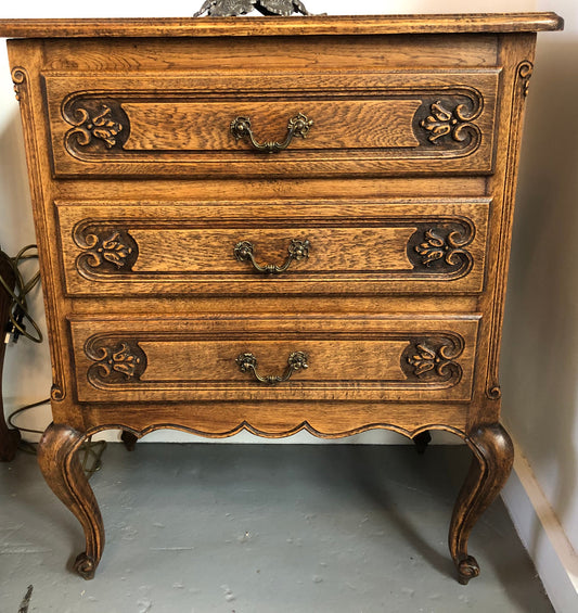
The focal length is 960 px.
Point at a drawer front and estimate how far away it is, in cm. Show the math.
Location: (271, 107)
Edges: (50, 124), (492, 120)
Size in the image = √((492 - 50)² + (124 - 120)²) = 442 px
True size ≈ 59.1 cm
Distance = focal length · true size / size in the image = 960 · 59.1 / 442 = 128.4 cm
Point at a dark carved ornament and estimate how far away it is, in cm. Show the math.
Location: (95, 124)
Edges: (63, 116), (129, 128)
Size in the image = √((129 - 63)² + (128 - 116)²) = 67 px
True size ≈ 9.0 cm
Distance = focal length · true size / size in the image = 960 · 9.0 / 67 = 129.0 cm
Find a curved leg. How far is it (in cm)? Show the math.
Location: (478, 492)
Edges: (458, 579), (498, 423)
Size in the image = √((498 - 458)² + (579 - 423)²) = 161 px
True size ≈ 24.5 cm
Distance = focal length · true size / size in the image = 960 · 24.5 / 161 = 146.1 cm
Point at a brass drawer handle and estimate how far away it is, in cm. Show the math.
Location: (271, 147)
Edges: (232, 133), (308, 130)
Size in the image = √((308 - 232)² + (133 - 130)²) = 76 px
True size ≈ 10.1 cm
Distance = focal length · true size / size in the image = 960 · 10.1 / 76 = 127.6 cm
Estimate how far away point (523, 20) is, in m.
1.233
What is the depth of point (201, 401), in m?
1.429
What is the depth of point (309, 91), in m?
1.278
